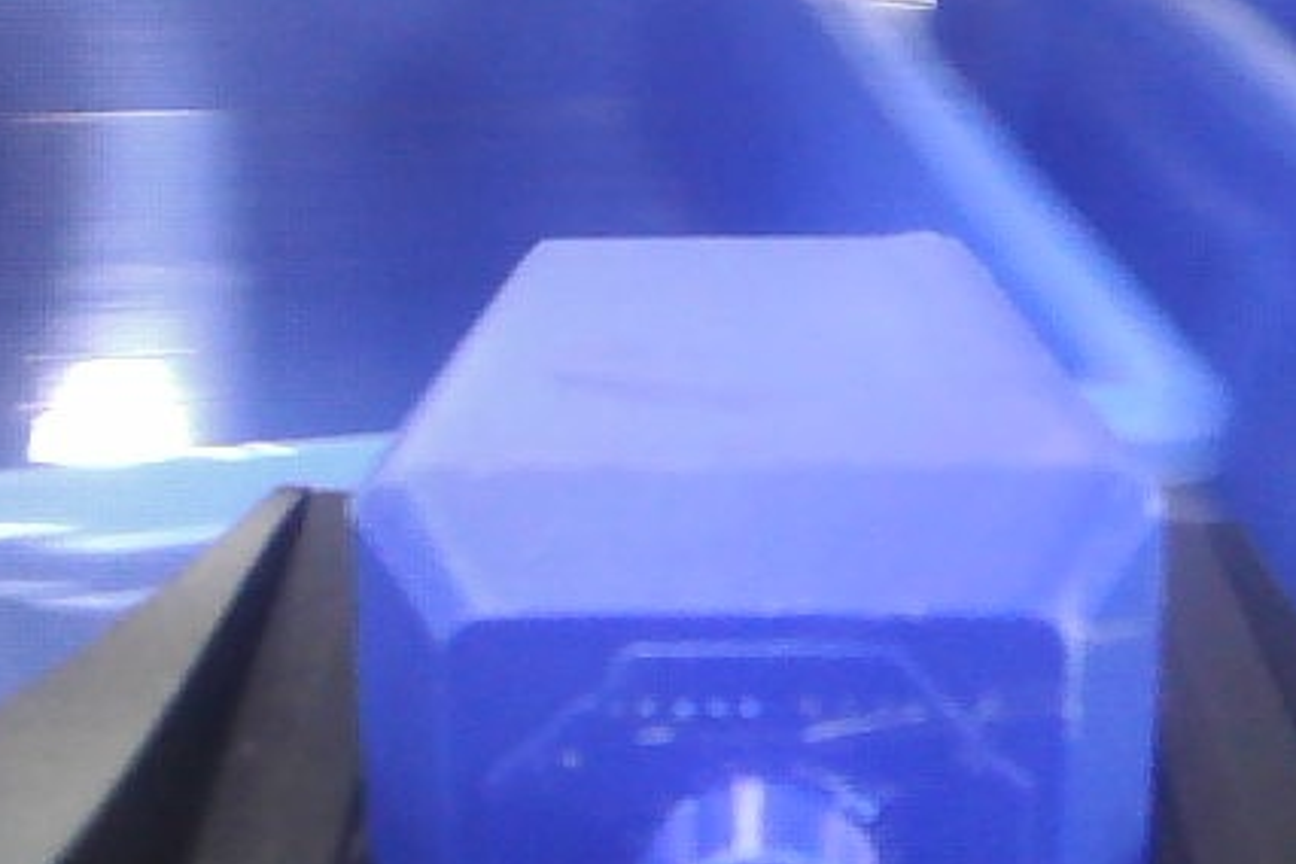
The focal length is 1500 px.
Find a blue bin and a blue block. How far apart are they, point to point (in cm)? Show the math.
Blue bin: pixel (205, 114), depth ≈ 71.0 cm
Blue block: pixel (749, 479), depth ≈ 8.3 cm
Gap across the image ≈ 25.8 cm
Depth gap = 71.0 - 8.3 = 62.7 cm
Distance = sqrt(gap across the image^2 + depth gap^2) = sqrt(25.8^2 + 62.7^2) = 67.8 cm
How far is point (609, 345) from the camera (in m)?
0.109
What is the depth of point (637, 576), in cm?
7.6
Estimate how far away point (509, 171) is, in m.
0.701
